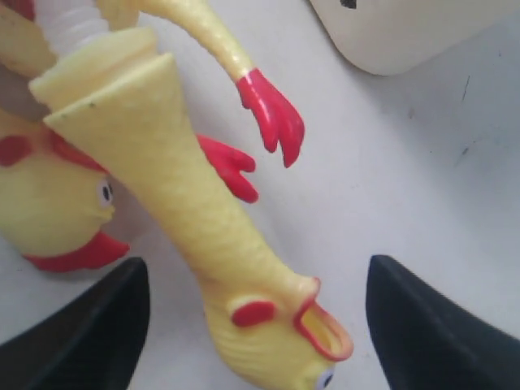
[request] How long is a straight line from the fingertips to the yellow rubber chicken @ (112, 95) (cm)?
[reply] 6.7 cm
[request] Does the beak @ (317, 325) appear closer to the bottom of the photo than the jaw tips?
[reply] Yes
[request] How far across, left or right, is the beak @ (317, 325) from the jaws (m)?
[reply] 0.022 m to the right
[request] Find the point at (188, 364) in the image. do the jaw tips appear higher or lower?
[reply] Higher
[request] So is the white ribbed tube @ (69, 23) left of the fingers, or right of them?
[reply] Left
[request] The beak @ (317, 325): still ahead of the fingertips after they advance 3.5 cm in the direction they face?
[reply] No
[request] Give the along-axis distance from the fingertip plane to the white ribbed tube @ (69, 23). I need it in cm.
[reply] 1.0 cm
